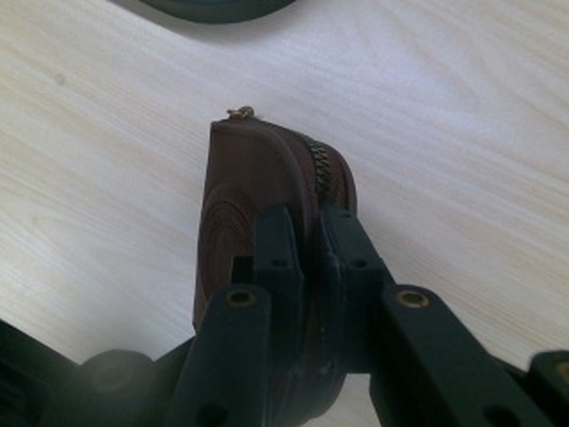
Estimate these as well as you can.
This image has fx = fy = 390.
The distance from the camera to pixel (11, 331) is 26.7cm.
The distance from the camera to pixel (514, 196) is 20.1cm.
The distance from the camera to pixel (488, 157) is 19.9cm.
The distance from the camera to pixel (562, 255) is 20.4cm.
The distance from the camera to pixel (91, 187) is 21.5cm.
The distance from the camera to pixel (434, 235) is 20.7cm.
